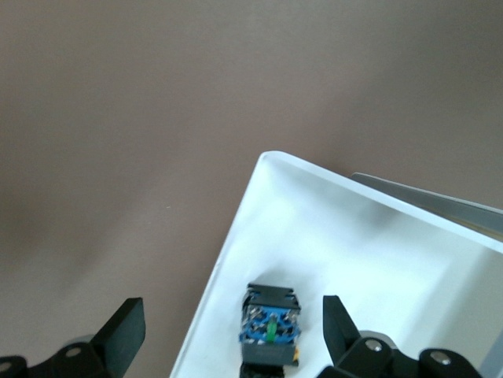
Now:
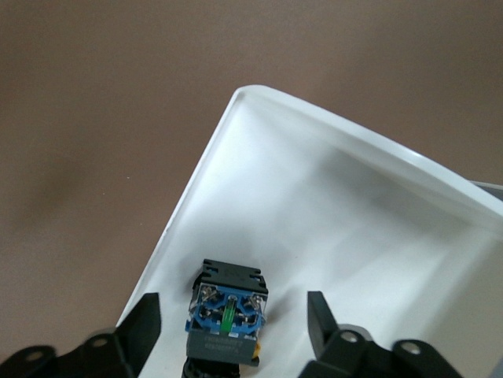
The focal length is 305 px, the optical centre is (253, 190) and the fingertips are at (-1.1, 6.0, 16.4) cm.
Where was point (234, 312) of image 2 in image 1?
[275, 326]
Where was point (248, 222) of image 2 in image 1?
[280, 252]
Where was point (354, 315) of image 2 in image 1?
[374, 320]
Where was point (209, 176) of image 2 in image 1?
[246, 221]
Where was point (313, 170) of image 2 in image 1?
[327, 211]
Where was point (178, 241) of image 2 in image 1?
[227, 272]
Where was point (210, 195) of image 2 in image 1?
[248, 235]
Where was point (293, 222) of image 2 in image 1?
[316, 250]
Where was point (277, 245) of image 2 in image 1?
[304, 268]
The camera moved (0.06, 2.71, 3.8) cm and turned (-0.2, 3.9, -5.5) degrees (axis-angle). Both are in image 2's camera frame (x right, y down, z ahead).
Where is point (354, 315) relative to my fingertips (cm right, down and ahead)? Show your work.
Same point in image 1: (374, 320)
Lens distortion: small
Without the rotation = (374, 320) rotated by (0.2, -3.9, 5.5) degrees = (338, 326)
Parallax in x = 338 - 354 = -16 px
Pixels from centre = 338 - 253 = 85 px
Depth = (focal length × move right - pixels from centre × move ahead) / parallax = (305 × 0.06 - 85 × 3.8) / (-16) = (18.3 - 323) / (-16) = -304.7 / (-16) = 19.0 cm
Right of the camera = (x - centre x) × depth / focal length = (354 - 253) × 19.0 / 305 = 6.3 cm
Down from the camera = (y - centre y) × depth / focal length = (315 - 190) × 19.0 / 305 = 7.8 cm
Offset = (right, down, depth) - fingertips = (6.3, 7.8, 19.0) - (-1.1, 6.0, 16.4) = (7.4, 1.8, 2.6) cm
Between the fingers? no
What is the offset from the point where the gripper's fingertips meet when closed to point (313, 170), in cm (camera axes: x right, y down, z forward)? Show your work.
Same point in image 1: (327, 211)
Lens distortion: small
Without the rotation = (327, 211) rotated by (0.2, -3.9, 5.5) degrees = (303, 216)
Parallax in y = 216 - 170 = 46 px
Pixels from centre = 216 - 190 = 26 px
Depth = (focal length × move down - pixels from centre × move ahead) / parallax = (305 × 2.71 - 26 × 3.8) / 46 = (826.55 - 98.8) / 46 = 727.75 / 46 = 15.8 cm
Right of the camera = (x - centre x) × depth / focal length = (313 - 253) × 15.8 / 305 = 3.1 cm
Down from the camera = (y - centre y) × depth / focal length = (170 - 190) × 15.8 / 305 = -1.0 cm
Offset = (right, down, depth) - fingertips = (3.1, -1.0, 15.8) - (-1.1, 6.0, 16.4) = (4.2, -7.0, -0.6) cm
Between the fingers? no
